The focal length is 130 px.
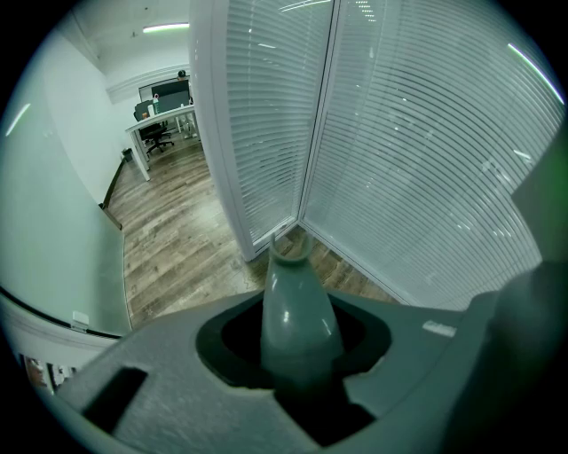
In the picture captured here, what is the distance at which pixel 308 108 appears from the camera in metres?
0.449

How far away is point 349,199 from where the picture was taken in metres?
0.665

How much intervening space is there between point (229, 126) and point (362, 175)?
21.99 inches

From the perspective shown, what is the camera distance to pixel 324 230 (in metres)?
0.932

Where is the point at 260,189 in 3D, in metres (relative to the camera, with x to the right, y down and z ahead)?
(-0.117, -0.157, 0.568)

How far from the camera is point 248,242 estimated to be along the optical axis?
0.693 m

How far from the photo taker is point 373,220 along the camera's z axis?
622 millimetres

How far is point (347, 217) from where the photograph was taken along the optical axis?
0.736 meters

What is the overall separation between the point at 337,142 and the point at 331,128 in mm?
72

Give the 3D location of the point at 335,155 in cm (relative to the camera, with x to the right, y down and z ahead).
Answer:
(23.4, -33.6, 58.2)

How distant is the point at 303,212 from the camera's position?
3.194ft

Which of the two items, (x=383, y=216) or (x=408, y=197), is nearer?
(x=408, y=197)

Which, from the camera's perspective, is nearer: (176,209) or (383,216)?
(383,216)

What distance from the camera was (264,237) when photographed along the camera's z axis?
2.807ft

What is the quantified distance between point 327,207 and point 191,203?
1214mm

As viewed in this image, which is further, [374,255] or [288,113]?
[374,255]

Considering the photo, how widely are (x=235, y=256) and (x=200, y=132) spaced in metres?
0.728
